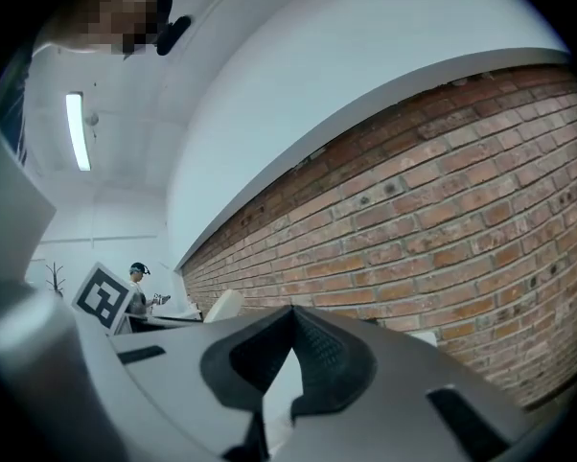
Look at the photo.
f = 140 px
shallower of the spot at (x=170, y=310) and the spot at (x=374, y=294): The spot at (x=374, y=294).
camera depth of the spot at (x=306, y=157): 0.554m.
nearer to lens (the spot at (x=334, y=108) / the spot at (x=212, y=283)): The spot at (x=334, y=108).
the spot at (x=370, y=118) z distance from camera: 0.385m.
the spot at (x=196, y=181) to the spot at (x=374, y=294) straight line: 1.361m.
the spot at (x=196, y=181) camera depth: 1.048m.
